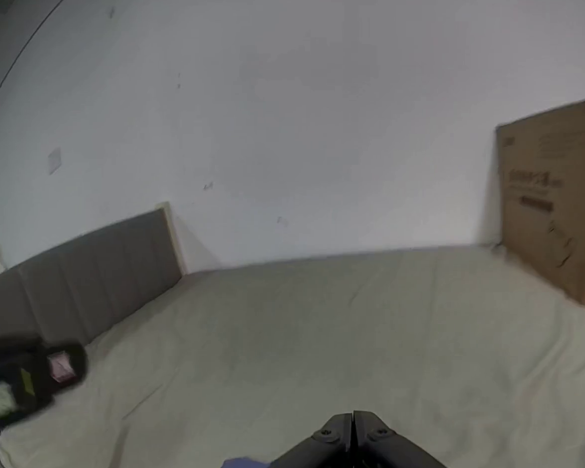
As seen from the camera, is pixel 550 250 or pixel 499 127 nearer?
pixel 550 250

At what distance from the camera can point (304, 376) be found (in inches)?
17.13

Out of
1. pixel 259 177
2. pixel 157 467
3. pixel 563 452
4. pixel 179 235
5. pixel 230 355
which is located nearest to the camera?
pixel 563 452

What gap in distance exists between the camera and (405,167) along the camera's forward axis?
3.362 feet

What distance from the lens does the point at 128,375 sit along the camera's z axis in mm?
548

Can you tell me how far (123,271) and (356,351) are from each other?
99.0 centimetres

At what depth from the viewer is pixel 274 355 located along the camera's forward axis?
0.516m

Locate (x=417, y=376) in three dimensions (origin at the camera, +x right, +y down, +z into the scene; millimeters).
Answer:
(187, 216, 362)

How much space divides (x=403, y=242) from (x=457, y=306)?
56.5cm

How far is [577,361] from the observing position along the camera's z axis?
0.258m

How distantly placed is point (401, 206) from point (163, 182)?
114.4cm

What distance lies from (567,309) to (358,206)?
833mm

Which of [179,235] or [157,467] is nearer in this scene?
[157,467]

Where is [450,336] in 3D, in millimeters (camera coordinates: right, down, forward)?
(289, 185, 440)

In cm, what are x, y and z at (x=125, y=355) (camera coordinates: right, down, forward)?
(-46.9, 29.1, 64.8)

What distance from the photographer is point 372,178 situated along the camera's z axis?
3.524 feet

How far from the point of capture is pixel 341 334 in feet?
1.776

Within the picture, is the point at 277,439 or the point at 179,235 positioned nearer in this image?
the point at 277,439

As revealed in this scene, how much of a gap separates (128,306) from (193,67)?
1085 mm

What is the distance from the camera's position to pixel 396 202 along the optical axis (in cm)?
106.5

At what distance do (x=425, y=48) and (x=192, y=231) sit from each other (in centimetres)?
129.7

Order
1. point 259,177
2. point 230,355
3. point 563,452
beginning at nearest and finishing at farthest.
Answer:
1. point 563,452
2. point 230,355
3. point 259,177

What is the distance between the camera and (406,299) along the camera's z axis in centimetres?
62.9
